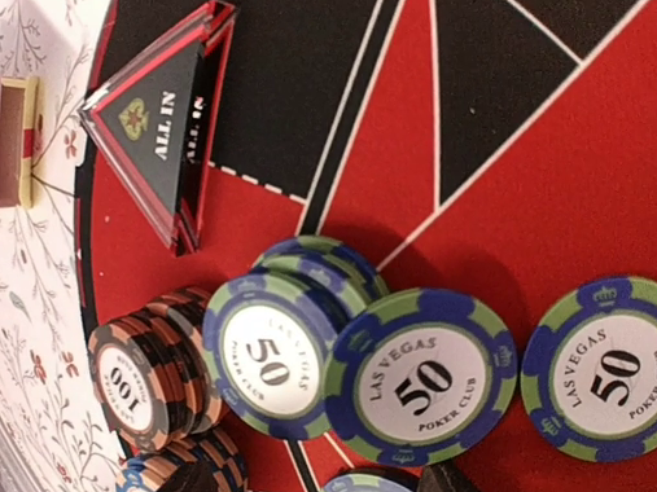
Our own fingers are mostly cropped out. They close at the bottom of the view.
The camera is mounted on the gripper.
How far must the end effector travel sideways and vertically to aim directly at the blue disc at (614, 361)?
A) 0.06 metres right, then 0.04 metres up
B) 0.06 metres right, then 0.04 metres down
C) 0.06 metres left, then 0.04 metres down
D) 0.06 metres left, then 0.04 metres up
A
Could you estimate how far the blue disc at (614, 361) is from the camera?
A) 0.04 metres
B) 0.13 metres
C) 0.07 metres
C
